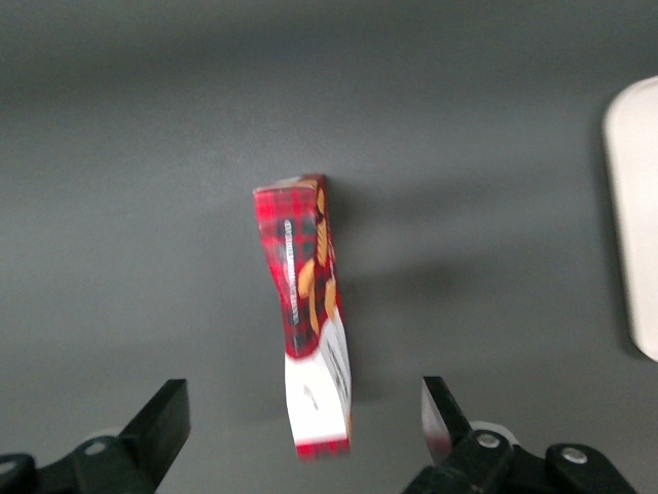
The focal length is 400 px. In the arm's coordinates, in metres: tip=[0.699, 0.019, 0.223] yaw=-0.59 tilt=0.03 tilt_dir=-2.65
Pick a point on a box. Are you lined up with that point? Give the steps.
Box: pixel (309, 310)
Where the gripper would land: (315, 297)
Offset right in the picture ≈ -0.004 m
Offset up in the picture ≈ -0.007 m
Picture right, in the arm's axes = (cos(yaw), sin(yaw)) = (cos(-0.59), sin(-0.59)) = (0.831, -0.556)
Picture up, in the arm's axes = (-sin(yaw), cos(yaw)) = (0.556, 0.831)
Move = offset right * picture right + offset up * picture up = -0.004 * (0.831, -0.556) + (-0.007) * (0.556, 0.831) = (-0.007, -0.004) m
New position = tip + move = (0.699, 0.019) + (-0.007, -0.004) = (0.692, 0.015) m
Distance to move = sqrt((-0.007)^2 + (-0.004)^2) = 0.008 m
Lined up (within 0.02 m)? 0.008 < 0.02, so yes
